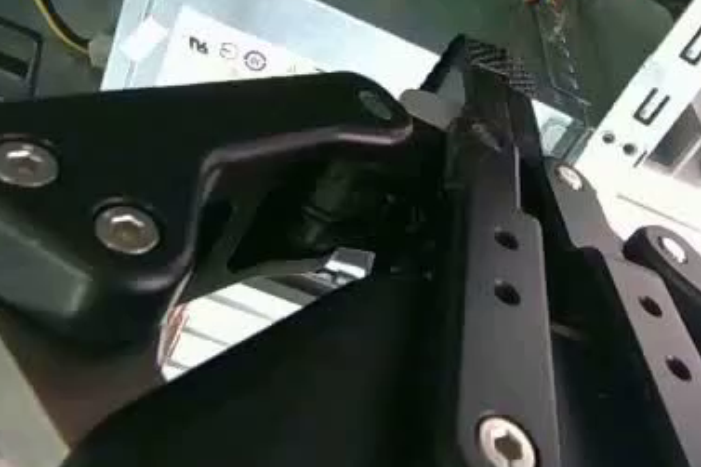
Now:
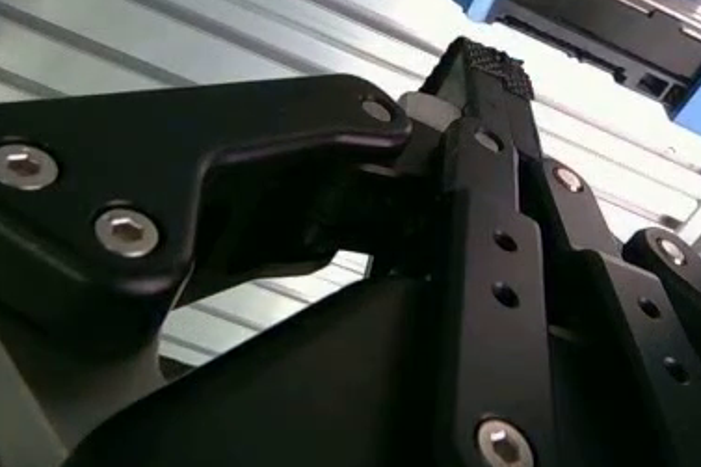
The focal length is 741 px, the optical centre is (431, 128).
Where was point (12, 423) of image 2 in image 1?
on the gripper
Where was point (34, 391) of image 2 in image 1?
on the gripper
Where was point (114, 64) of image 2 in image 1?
hidden
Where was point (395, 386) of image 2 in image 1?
on the gripper
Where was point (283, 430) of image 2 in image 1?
on the gripper
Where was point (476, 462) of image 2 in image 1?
on the gripper
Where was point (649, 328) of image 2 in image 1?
on the gripper
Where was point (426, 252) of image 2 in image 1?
on the gripper
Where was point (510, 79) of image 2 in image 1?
on the gripper
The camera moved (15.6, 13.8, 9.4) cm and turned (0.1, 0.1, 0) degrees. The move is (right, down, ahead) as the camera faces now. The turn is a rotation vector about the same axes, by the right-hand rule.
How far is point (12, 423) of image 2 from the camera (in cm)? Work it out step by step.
Match in image 1: it moves with the camera, so can't triangulate
Depth by eye: about 6.5 cm
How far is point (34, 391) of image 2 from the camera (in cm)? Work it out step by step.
Match in image 1: it moves with the camera, so can't triangulate
Depth by eye: about 6.4 cm
